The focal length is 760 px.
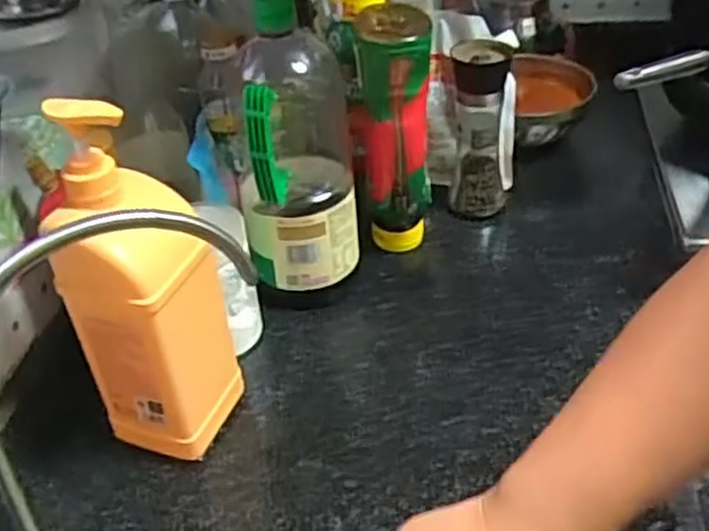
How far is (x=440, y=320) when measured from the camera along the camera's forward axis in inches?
28.16

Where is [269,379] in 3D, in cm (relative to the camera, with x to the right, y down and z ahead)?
(-7.6, 10.0, 66.7)

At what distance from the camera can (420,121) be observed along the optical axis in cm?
70.1

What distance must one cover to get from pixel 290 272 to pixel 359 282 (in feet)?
0.276

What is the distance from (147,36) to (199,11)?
90mm

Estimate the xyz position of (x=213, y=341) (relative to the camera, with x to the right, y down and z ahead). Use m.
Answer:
(-0.118, 0.063, 0.626)

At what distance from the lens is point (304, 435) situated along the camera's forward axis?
616mm

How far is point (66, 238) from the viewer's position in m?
0.337

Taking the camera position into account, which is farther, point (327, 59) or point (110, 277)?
point (327, 59)

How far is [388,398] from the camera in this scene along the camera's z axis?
2.097 feet

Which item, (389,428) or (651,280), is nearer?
(389,428)

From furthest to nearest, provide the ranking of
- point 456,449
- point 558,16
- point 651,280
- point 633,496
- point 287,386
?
point 558,16 → point 651,280 → point 287,386 → point 456,449 → point 633,496

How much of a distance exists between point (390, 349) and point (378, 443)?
104 mm

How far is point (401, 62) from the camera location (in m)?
0.650

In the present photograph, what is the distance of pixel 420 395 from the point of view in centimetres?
64.1

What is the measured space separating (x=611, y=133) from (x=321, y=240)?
0.414 meters

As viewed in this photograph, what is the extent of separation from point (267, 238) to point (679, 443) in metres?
0.412

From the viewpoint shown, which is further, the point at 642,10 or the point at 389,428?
the point at 642,10

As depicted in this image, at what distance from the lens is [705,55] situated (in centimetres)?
75.6

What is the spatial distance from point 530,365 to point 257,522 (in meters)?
0.268

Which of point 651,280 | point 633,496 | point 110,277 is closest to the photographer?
point 633,496

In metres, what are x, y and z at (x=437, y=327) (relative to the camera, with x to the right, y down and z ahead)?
(0.077, 0.057, 0.708)

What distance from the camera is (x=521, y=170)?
88.3cm
